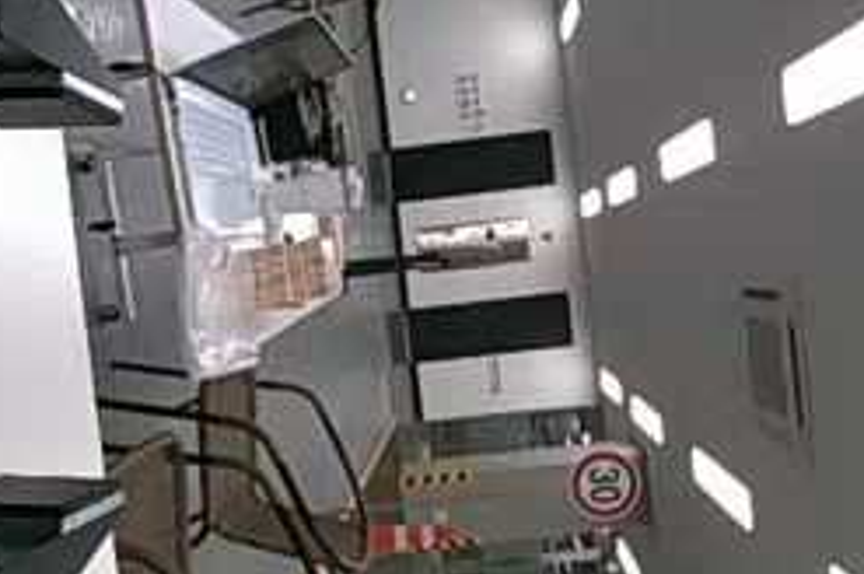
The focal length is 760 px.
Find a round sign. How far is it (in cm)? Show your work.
Position in the image: (603, 477)
Edges: (606, 453), (606, 519)
Size in the image = 519 - 453 = 66 px
Real size ≈ 43.6 cm
Distance from the camera = focal length · real size / size in the image = 760 · 43.6 / 66 = 502.1 cm
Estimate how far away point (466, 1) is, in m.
9.147
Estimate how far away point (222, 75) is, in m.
1.202
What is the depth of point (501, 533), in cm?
801.0
